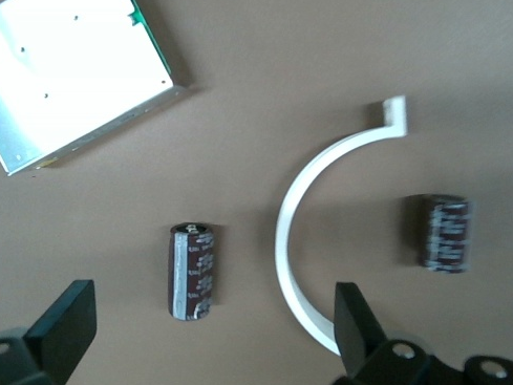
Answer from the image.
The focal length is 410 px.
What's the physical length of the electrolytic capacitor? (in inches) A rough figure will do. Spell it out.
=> three inches
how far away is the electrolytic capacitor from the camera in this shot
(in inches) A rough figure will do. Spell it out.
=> eleven inches
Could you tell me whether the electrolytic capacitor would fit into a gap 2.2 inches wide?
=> yes
